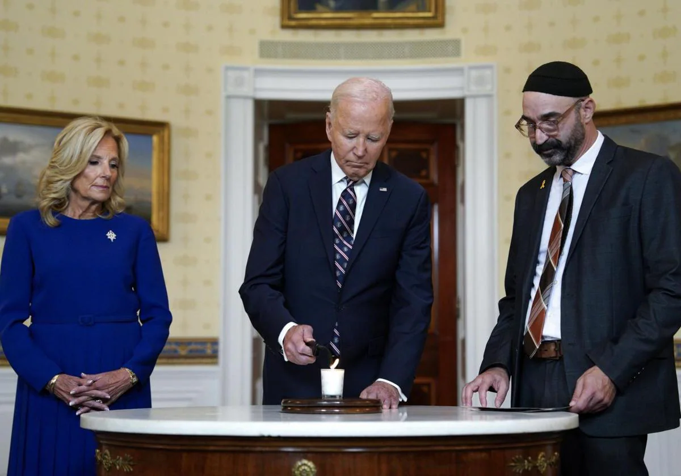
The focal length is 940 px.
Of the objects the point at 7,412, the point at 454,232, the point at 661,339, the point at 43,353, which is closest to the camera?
the point at 661,339

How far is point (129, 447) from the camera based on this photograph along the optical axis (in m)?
2.50

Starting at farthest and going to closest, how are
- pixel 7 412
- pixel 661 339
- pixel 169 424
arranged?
pixel 7 412 > pixel 661 339 > pixel 169 424

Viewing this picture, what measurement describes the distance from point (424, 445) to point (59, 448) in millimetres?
1642

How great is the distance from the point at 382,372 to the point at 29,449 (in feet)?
4.37

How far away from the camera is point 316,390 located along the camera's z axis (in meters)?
3.40

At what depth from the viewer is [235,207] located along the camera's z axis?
6684mm

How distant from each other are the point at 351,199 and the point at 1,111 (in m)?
3.49

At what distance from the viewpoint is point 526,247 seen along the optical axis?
3.35 metres

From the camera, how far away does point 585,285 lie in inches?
119

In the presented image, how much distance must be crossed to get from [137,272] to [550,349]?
64.3 inches

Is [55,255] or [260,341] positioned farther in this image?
[260,341]

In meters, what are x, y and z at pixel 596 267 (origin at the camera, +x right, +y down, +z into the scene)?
(0.83, 0.10, 3.04)

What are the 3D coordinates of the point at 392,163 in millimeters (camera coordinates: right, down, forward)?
(408, -586, 7379)

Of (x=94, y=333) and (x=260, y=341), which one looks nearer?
(x=94, y=333)

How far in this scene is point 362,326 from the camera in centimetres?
342

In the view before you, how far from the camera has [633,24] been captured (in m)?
6.32

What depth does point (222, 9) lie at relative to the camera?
22.2ft

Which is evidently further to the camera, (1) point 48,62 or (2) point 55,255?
(1) point 48,62

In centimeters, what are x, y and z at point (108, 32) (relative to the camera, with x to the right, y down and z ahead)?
(-160, -143, 650)

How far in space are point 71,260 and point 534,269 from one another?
1.72 m

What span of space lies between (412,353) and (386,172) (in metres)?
0.73

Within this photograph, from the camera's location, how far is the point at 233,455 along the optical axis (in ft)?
7.84
